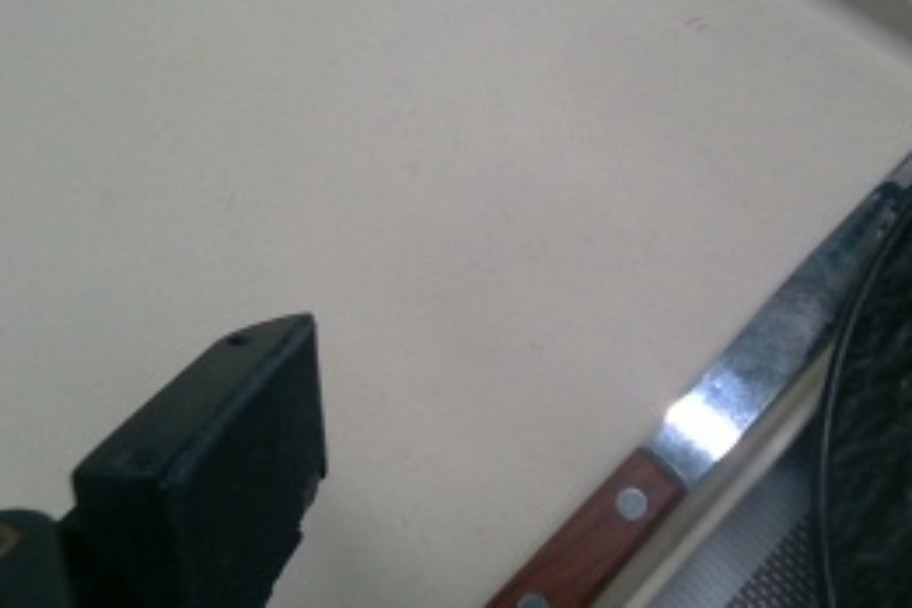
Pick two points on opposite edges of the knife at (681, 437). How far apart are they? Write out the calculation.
Actual span: about 1.3 cm
Endpoints: (663, 420), (712, 466)
Span in pixels = sqrt((712 - 663)^2 + (466 - 420)^2) = 67 px
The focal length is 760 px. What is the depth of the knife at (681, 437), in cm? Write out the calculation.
Distance = focal length * actual span / span in pixels = 760 * 1.3 / 67 = 14.7 cm
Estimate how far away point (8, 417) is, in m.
0.179
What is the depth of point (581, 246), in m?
0.176
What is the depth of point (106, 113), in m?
0.205
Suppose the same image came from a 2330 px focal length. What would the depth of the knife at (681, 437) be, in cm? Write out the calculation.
Distance = focal length * actual span / span in pixels = 2330 * 1.3 / 67 = 45.2 cm
